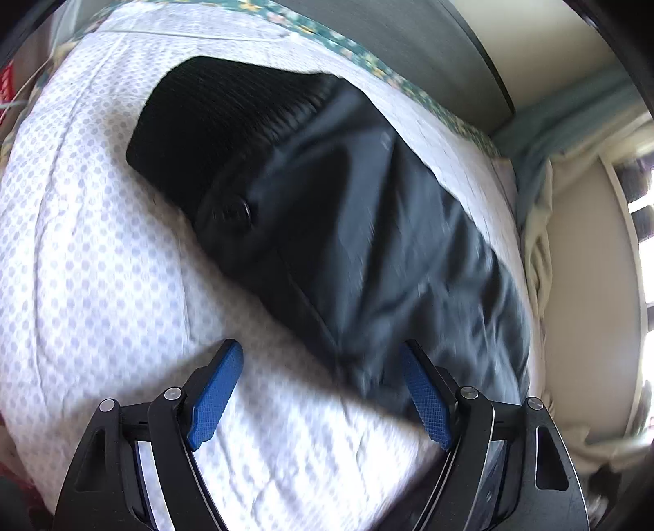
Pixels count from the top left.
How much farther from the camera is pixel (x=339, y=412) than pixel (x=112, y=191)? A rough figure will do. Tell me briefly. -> Relative to the camera, pixel (x=339, y=412) is deeper than pixel (x=112, y=191) by 4 centimetres.
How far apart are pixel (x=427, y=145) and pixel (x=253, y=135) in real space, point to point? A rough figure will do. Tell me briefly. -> The distance separating pixel (x=427, y=145) and pixel (x=253, y=135) is roughly 36 centimetres.
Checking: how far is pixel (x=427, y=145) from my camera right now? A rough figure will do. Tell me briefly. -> Measured from the camera, pixel (x=427, y=145) is 34 centimetres away.
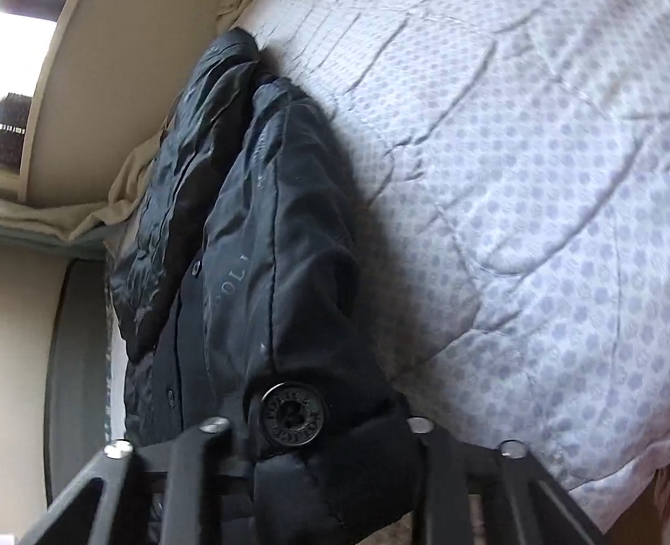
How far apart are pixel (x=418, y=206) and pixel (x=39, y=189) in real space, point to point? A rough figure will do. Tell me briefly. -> The distance separating pixel (x=418, y=206) and pixel (x=39, y=189) is roughly 137 centimetres.
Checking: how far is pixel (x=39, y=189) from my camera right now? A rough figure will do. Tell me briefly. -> Measured from the camera, pixel (x=39, y=189) is 82 centimetres away.
